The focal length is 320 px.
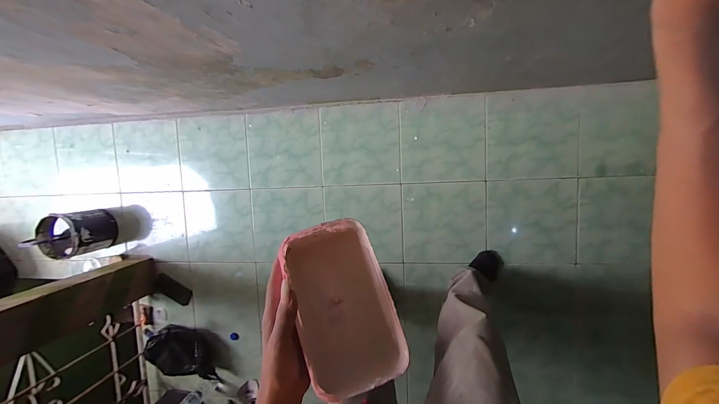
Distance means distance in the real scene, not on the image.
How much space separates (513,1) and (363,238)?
464 millimetres

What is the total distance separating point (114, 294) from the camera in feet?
3.85

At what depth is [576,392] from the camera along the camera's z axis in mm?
1064

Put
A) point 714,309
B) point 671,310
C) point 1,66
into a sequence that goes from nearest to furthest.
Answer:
point 714,309 → point 671,310 → point 1,66

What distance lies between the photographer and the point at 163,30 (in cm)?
57.3

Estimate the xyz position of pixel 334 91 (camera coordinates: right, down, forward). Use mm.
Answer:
(-89, -401, 1143)

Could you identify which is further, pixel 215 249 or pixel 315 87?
pixel 215 249

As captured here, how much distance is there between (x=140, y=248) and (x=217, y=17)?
1273 mm

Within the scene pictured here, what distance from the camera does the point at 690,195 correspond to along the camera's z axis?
26.3cm

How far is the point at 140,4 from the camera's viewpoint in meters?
0.47

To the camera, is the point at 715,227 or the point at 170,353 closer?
the point at 715,227

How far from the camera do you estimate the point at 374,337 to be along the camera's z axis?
1.336ft

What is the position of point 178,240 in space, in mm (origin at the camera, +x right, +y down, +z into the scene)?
(-753, 160, 1317)

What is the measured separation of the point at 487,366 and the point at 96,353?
1325 millimetres

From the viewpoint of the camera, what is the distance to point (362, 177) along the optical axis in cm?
114.5

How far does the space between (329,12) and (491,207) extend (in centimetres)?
86.0

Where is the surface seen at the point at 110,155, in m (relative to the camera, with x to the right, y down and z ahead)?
(-1.070, -0.199, 1.359)

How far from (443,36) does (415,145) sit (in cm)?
51.7

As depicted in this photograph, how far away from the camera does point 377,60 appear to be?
0.76m

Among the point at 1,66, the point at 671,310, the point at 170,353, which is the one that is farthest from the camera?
the point at 170,353

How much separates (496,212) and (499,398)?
27.48 inches

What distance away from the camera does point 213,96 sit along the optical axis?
3.373 ft

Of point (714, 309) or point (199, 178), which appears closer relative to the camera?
point (714, 309)
